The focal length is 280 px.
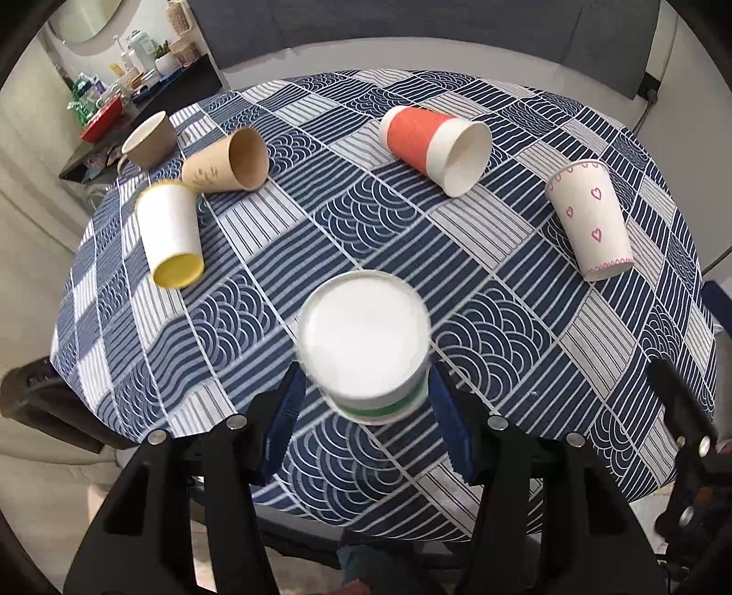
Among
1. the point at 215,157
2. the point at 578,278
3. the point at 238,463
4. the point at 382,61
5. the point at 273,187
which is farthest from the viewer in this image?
the point at 382,61

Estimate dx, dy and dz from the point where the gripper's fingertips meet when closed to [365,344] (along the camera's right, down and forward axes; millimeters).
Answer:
(1, -17, -23)

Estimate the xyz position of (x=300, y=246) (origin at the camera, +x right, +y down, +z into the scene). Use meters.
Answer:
(-0.055, -0.044, 0.236)

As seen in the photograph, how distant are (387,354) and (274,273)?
157mm

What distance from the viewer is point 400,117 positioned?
0.22m

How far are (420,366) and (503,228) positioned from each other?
0.590 feet

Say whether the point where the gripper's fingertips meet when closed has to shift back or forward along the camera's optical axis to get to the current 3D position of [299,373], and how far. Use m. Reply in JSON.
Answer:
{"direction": "back", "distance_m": 0.019}

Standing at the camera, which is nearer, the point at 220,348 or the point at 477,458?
the point at 477,458

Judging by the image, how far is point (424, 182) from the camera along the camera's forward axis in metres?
0.25

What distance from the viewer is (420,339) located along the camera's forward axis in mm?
105

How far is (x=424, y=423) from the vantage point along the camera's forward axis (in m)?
0.17

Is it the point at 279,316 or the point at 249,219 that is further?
the point at 249,219

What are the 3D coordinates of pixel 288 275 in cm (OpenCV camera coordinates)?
(-6.3, -1.9, 22.7)

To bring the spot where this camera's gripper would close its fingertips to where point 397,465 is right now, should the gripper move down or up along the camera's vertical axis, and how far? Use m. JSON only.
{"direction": "down", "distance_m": 0.077}

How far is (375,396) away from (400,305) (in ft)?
0.12

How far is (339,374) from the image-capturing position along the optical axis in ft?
0.34

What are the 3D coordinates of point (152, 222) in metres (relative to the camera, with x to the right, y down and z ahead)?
(-0.197, -0.070, 0.200)

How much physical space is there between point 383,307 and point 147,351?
9.95 inches

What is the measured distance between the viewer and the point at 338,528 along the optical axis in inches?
5.81

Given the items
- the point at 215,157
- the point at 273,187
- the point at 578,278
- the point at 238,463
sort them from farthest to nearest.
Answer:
the point at 273,187 > the point at 215,157 > the point at 578,278 > the point at 238,463

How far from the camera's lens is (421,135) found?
0.662 ft

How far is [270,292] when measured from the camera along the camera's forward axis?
22.4cm

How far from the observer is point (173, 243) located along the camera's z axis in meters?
0.20

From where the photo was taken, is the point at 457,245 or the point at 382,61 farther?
the point at 382,61

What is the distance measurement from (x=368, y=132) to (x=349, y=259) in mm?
171

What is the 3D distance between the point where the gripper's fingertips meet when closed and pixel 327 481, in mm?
98

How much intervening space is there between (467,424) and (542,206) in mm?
245
